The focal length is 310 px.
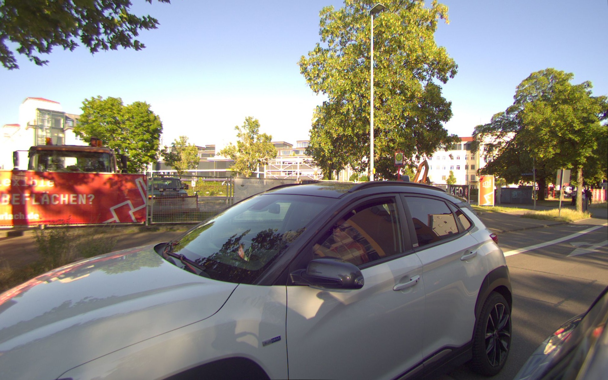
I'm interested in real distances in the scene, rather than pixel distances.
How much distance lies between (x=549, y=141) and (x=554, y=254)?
769 inches

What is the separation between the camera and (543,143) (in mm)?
21972

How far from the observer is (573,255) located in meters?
7.56

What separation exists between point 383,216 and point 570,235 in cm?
1178

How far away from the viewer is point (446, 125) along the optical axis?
1685 centimetres

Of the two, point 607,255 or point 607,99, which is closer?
point 607,255

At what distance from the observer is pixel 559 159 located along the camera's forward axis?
2283 centimetres

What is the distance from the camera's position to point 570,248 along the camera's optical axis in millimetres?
8667

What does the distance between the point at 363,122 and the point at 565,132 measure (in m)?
14.8

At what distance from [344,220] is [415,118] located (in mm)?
13646

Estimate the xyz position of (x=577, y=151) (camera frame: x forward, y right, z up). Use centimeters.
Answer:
(2117, 1868, 224)

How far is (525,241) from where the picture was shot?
9858 millimetres

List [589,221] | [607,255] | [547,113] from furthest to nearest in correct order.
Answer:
[547,113] > [589,221] > [607,255]

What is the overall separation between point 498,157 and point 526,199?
669cm

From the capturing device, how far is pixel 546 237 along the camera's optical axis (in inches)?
429

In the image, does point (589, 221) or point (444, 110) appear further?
point (589, 221)

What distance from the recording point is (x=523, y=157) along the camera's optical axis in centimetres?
3393

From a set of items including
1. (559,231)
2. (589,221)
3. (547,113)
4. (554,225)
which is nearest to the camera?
(559,231)

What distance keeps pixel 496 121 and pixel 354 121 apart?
33680 mm

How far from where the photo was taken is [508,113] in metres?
39.4

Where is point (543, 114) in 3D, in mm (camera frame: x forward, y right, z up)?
(20139, 15623, 4408)

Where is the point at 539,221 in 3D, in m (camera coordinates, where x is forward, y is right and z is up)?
(15.98, 12.18, -1.72)
